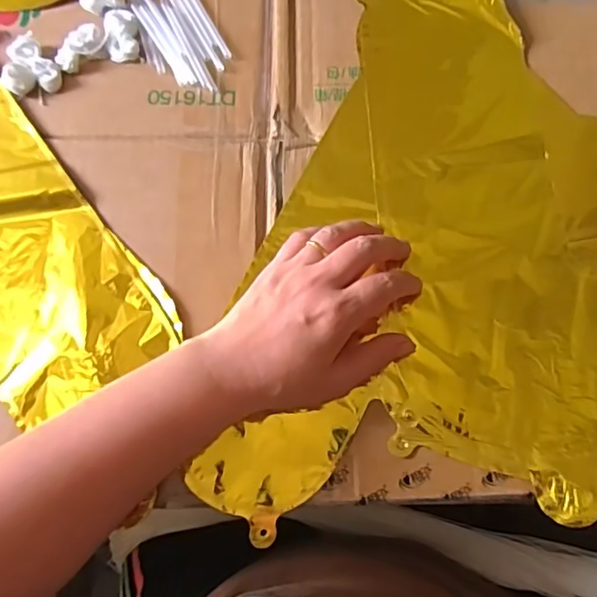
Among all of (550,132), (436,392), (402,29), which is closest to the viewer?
(436,392)

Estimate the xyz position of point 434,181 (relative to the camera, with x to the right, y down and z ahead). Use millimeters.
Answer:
(98, -83, 387)

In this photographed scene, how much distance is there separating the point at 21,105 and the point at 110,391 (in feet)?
0.809

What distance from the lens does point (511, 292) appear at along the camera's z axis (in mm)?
361

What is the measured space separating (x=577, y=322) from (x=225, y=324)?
0.226m

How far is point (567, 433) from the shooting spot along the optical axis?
332 mm

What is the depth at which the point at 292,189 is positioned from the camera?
0.397 m

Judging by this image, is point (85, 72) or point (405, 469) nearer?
point (405, 469)

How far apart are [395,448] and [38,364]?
0.756 feet

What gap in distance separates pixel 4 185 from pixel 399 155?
271 mm

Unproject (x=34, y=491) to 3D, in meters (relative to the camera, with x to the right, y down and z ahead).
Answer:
(-0.120, 0.090, 0.274)

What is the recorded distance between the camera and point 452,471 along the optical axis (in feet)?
1.107

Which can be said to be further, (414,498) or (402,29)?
(402,29)

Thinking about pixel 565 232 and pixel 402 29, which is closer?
pixel 565 232

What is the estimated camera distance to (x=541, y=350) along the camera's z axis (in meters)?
0.349

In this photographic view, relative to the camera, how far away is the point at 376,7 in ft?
1.425

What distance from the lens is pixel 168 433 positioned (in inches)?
11.90

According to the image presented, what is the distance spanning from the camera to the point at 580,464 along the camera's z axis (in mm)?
324

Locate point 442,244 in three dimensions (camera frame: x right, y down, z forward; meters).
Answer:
(0.100, -0.037, 0.375)

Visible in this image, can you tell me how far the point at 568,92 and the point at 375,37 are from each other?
6.04 inches

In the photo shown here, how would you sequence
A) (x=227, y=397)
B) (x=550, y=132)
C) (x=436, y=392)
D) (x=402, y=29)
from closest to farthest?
(x=227, y=397) < (x=436, y=392) < (x=550, y=132) < (x=402, y=29)

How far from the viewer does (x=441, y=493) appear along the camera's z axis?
0.336 metres

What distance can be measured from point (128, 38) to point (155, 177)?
11.8 cm
